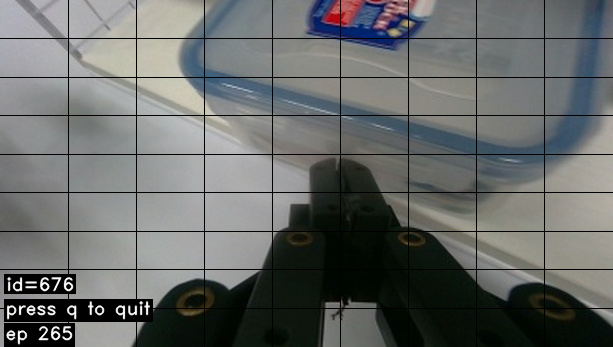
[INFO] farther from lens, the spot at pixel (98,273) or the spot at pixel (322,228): the spot at pixel (98,273)
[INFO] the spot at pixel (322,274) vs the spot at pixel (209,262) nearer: the spot at pixel (322,274)
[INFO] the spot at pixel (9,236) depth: 16.7 centimeters
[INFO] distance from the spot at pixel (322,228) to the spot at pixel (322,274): 1.7 centimeters
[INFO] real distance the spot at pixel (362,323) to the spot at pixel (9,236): 18.3 centimeters
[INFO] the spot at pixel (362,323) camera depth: 11.8 centimeters
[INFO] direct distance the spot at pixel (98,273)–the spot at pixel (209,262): 5.4 centimeters
